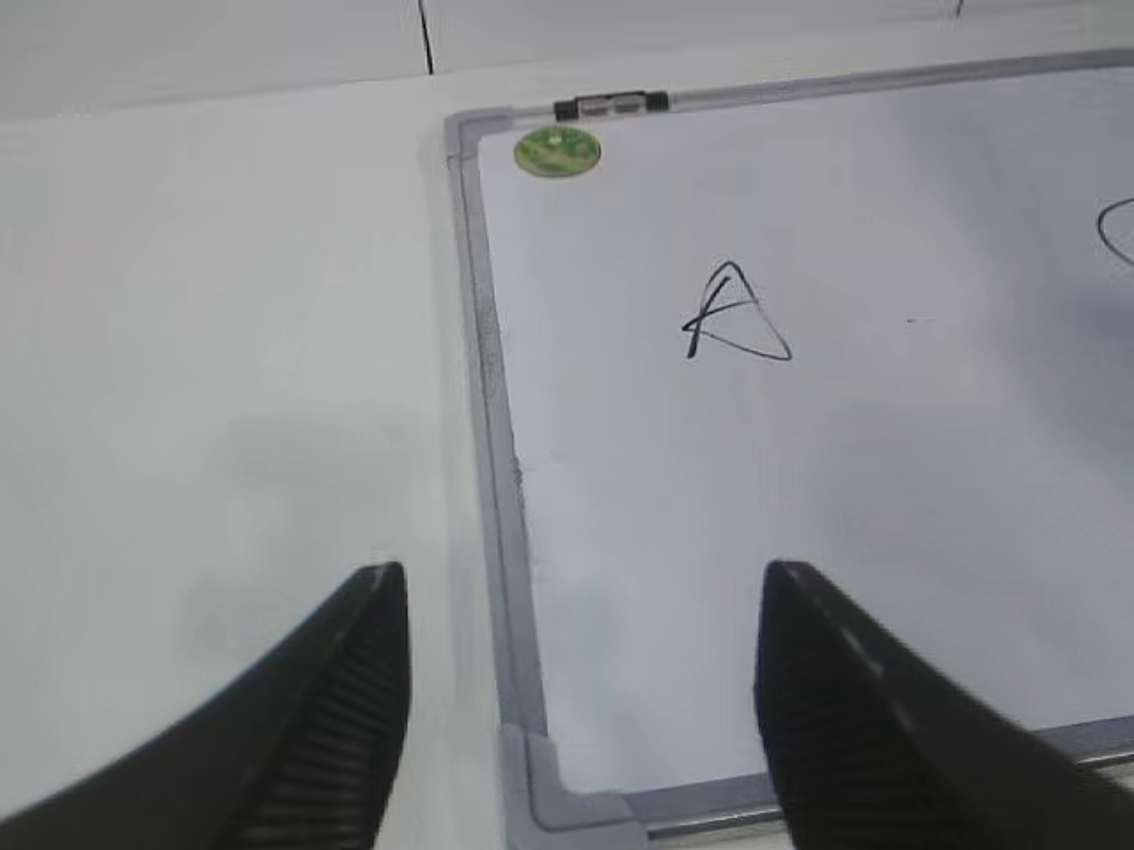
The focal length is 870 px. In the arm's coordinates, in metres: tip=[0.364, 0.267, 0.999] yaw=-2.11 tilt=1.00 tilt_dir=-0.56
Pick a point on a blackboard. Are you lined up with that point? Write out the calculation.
Blackboard: pixel (488, 355)
Where the gripper would land if lowered vertically: (556, 849)
Offset right in the image ≈ -0.032 m
Offset up in the image ≈ 0.187 m
Image right, in the arm's axes = (cos(yaw), sin(yaw)) = (cos(-2.11), sin(-2.11)) = (-0.513, -0.858)
Image up, in the arm's axes = (-sin(yaw), cos(yaw)) = (0.858, -0.513)
Move = offset right × image right + offset up × image up = -0.032 × (-0.513, -0.858) + 0.187 × (0.858, -0.513) = (0.177, -0.068) m
Goal = tip + move = (0.364, 0.267) + (0.177, -0.068) = (0.541, 0.199) m
Distance to move = √(0.177² + (-0.068)²) = 0.190 m
Lined up (within 0.02 m)? 0.190 ≥ 0.02, so no
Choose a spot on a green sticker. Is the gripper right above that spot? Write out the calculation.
Green sticker: pixel (557, 153)
Where the gripper would land if lowered vertically: (556, 849)
Offset right in the image ≈ -0.004 m
Offset up in the image ≈ 0.315 m
Image right, in the arm's axes = (cos(yaw), sin(yaw)) = (cos(-2.11), sin(-2.11)) = (-0.513, -0.858)
Image up, in the arm's axes = (-sin(yaw), cos(yaw)) = (0.858, -0.513)
Move = offset right × image right + offset up × image up = -0.004 × (-0.513, -0.858) + 0.315 × (0.858, -0.513) = (0.272, -0.158) m
Goal = tip + move = (0.364, 0.267) + (0.272, -0.158) = (0.636, 0.109) m
Distance to move = √(0.272² + (-0.158)²) = 0.315 m
Lined up (within 0.02 m)? 0.315 ≥ 0.02, so no
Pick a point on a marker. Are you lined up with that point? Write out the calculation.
Marker: pixel (612, 108)
Where the gripper would land if lowered vertically: (556, 849)
Offset right in the image ≈ 0.024 m
Offset up in the image ≈ 0.349 m
Image right, in the arm's axes = (cos(yaw), sin(yaw)) = (cos(-2.11), sin(-2.11)) = (-0.513, -0.858)
Image up, in the arm's axes = (-sin(yaw), cos(yaw)) = (0.858, -0.513)
Move = offset right × image right + offset up × image up = 0.024 × (-0.513, -0.858) + 0.349 × (0.858, -0.513) = (0.287, -0.200) m
Goal = tip + move = (0.364, 0.267) + (0.287, -0.200) = (0.651, 0.067) m
Distance to move = √(0.287² + (-0.200)²) = 0.350 m
Lined up (within 0.02 m)? 0.350 ≥ 0.02, so no
